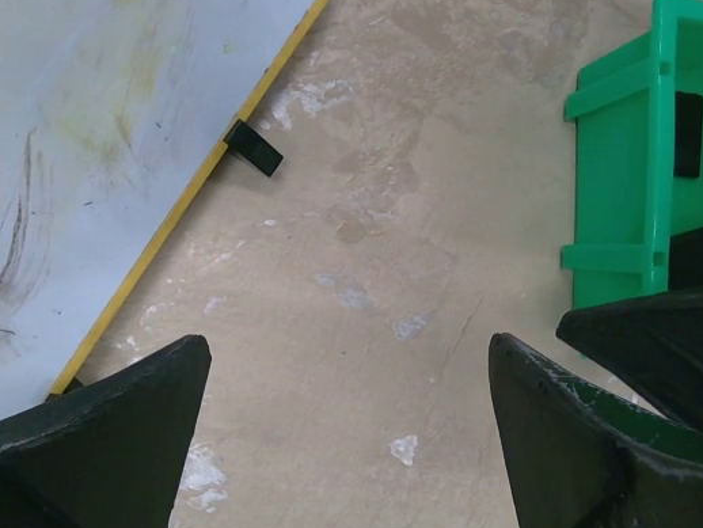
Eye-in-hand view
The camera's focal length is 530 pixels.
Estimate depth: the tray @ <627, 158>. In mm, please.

263

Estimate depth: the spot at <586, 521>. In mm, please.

82

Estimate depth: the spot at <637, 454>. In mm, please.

68

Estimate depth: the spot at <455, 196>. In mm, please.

302

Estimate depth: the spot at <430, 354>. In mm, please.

302

